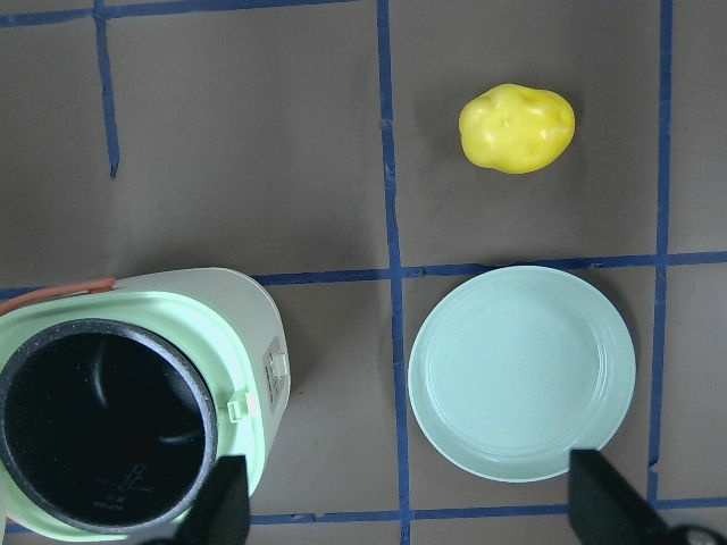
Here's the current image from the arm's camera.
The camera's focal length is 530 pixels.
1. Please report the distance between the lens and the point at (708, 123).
45.3 centimetres
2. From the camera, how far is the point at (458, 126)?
45.8 centimetres
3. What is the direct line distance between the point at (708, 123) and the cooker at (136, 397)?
53.8 centimetres
